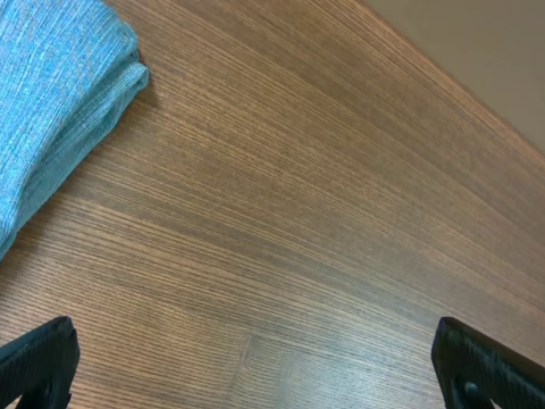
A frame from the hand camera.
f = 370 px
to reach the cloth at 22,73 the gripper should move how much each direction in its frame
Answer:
0.108 metres to the left / 0.053 metres up / 0.105 metres forward
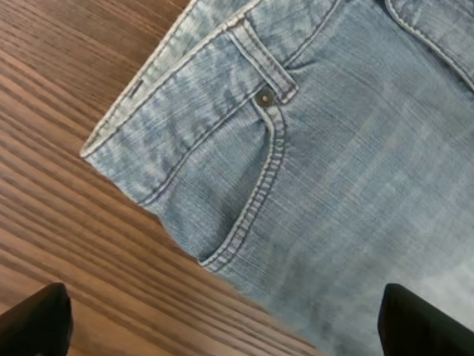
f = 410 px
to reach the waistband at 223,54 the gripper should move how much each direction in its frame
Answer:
0.002 metres to the left / 0.029 metres up / 0.138 metres forward
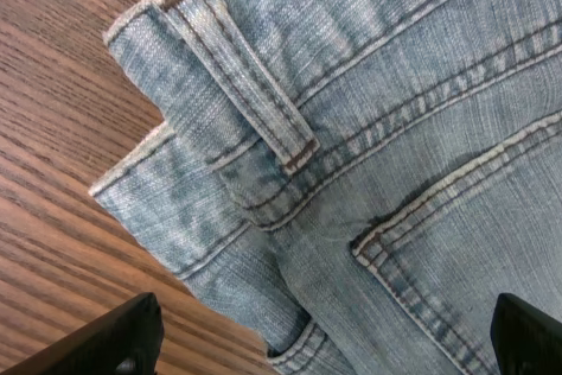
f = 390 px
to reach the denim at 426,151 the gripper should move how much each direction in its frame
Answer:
0.031 metres to the right / 0.026 metres up / 0.043 metres forward
